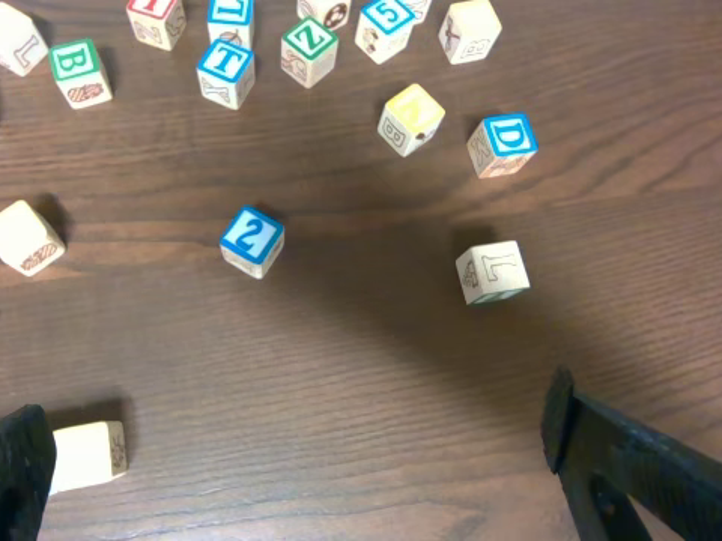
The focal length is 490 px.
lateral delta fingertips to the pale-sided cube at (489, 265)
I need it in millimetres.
117 to the right
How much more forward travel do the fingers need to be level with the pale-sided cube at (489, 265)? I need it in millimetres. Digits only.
196
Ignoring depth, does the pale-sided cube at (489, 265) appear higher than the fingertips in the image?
yes
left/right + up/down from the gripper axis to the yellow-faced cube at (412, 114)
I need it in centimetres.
7.8 to the right, then 2.9 up
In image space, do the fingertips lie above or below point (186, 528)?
above
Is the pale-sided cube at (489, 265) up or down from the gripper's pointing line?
down
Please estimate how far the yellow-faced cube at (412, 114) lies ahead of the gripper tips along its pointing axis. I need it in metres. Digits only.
0.266
